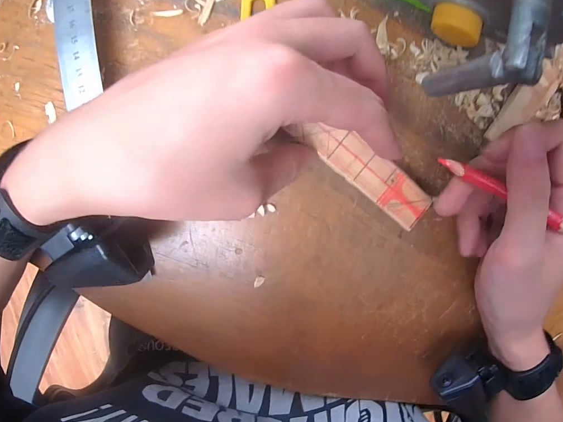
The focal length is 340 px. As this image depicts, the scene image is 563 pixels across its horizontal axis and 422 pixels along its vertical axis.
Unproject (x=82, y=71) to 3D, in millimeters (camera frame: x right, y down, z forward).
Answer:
(-109, -78, 154)

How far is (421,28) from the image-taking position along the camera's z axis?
0.17m

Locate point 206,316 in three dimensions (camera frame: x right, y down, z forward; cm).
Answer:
(-4.8, 6.7, 20.8)

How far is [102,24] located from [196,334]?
0.21 meters

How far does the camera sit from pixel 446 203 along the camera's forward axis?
15.9 cm

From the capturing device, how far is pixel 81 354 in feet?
3.58

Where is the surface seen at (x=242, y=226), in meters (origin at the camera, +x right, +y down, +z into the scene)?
(-0.022, 0.009, 0.197)

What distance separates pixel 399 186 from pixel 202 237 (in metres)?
0.12

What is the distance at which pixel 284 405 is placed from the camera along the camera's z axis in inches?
9.85

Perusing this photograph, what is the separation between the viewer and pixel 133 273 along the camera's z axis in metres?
0.15

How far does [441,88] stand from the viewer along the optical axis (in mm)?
180

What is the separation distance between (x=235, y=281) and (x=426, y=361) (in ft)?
0.51

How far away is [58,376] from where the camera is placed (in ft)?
3.70

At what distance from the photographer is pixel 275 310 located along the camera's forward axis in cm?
20.8

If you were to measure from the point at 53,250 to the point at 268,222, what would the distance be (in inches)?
4.72

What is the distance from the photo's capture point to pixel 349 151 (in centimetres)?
17.6
